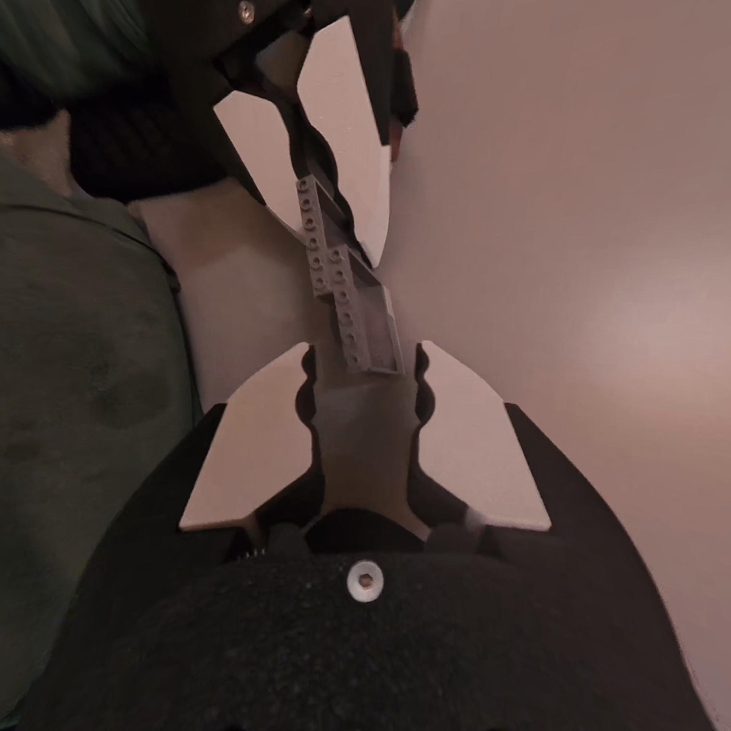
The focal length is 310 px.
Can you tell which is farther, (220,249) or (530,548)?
(220,249)

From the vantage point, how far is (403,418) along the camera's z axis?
180mm

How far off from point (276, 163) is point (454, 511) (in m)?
0.15

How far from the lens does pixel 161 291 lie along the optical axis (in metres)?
0.21

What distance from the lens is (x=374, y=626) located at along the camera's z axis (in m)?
0.04

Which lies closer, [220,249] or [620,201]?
[620,201]

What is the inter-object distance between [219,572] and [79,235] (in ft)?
0.77

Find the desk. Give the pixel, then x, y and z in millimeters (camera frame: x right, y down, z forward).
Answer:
(554,276), at (97, -46, 158)

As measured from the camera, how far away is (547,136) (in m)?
0.16

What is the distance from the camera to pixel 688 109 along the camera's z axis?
143mm

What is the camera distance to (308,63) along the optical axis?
0.383ft

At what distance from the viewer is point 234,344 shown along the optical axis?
21.8 centimetres

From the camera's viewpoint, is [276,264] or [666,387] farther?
[276,264]

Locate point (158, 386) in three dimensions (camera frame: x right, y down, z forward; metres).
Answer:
(-0.132, 0.013, 0.195)

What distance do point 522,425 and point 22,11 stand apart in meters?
0.37

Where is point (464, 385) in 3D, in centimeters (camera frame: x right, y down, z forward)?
(3.2, 0.6, 10.0)

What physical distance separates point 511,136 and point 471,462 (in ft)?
0.60

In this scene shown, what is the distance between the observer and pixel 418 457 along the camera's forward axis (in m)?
0.07
